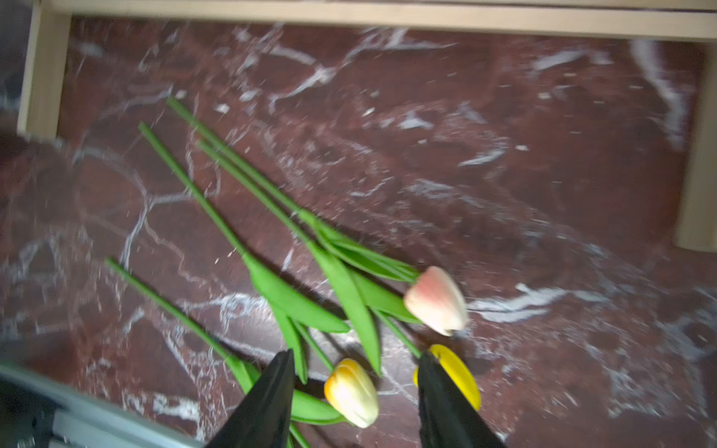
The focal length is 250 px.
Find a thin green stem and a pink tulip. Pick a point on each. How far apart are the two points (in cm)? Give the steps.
Thin green stem: at (394, 329), depth ≈ 20.3 cm
Pink tulip: at (434, 301), depth ≈ 17.8 cm
Gap across the image ≈ 3.7 cm
Depth gap = 20.3 - 17.8 = 2.5 cm
Distance = √(gap across the image² + depth gap²) = √(3.7² + 2.5²) = 4.5 cm
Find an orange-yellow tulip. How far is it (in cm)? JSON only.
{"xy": [349, 391], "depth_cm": 18.9}
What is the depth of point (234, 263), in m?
0.239
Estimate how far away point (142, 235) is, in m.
0.259
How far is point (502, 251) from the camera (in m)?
0.198
